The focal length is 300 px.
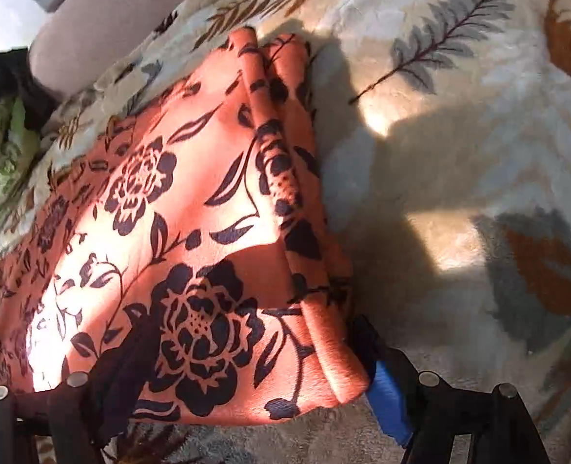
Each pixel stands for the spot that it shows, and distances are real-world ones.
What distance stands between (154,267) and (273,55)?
0.447 feet

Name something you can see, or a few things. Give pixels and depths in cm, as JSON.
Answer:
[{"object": "blanket", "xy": [463, 165], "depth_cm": 11.0}]

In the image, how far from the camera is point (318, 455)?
0.09 metres

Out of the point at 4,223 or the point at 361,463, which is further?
the point at 4,223

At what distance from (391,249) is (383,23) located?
0.531ft

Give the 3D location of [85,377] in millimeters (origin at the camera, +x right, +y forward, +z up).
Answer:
(-55, 64, -42)

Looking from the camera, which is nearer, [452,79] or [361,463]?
[361,463]

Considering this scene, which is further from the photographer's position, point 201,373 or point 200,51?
point 200,51

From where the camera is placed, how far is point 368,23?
16.9 centimetres

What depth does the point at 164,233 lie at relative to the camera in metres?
0.14

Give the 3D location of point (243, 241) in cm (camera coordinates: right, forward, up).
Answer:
(-1.6, 11.3, -0.4)

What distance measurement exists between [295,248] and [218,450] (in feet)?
0.33

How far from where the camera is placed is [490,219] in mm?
97

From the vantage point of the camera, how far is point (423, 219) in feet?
0.36

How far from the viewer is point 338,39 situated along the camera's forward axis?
0.17 m

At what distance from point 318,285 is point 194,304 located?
0.05m

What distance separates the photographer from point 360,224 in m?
0.12

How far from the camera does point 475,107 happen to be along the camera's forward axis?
4.60 inches
